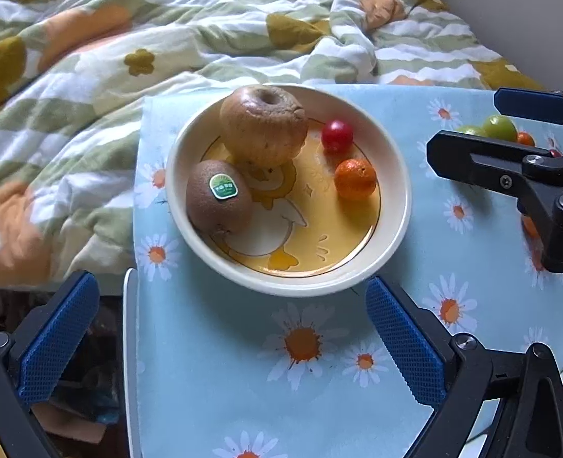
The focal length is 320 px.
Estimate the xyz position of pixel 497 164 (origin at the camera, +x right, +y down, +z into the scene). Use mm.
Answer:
(78, -19, 92)

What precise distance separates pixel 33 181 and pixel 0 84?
279mm

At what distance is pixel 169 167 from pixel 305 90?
15.0 cm

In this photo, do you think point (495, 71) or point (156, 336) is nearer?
point (156, 336)

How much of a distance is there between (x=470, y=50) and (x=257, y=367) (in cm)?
96.9

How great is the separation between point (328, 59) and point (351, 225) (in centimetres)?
39.8

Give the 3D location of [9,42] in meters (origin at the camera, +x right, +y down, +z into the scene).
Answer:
(-0.597, -0.396, 0.413)

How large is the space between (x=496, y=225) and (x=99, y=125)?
647 millimetres

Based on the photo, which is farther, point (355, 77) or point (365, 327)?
point (355, 77)

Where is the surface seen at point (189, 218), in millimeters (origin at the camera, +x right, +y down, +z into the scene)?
(-67, -7, 226)

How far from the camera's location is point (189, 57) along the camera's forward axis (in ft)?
1.888

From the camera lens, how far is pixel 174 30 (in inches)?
22.21

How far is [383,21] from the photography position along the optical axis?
747 millimetres

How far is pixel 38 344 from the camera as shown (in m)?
0.062

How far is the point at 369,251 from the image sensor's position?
24.1 cm

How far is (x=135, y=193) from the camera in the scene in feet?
0.835

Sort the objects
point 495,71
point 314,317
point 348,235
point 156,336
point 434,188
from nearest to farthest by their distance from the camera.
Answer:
1. point 156,336
2. point 314,317
3. point 348,235
4. point 434,188
5. point 495,71

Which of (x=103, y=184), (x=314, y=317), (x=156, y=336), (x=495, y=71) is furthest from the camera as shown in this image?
(x=495, y=71)

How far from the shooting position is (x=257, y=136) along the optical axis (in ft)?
0.733

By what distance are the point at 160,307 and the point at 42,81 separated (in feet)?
1.922

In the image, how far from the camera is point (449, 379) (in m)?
0.068

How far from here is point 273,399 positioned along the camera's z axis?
8.05 inches

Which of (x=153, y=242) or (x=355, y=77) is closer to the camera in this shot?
(x=153, y=242)
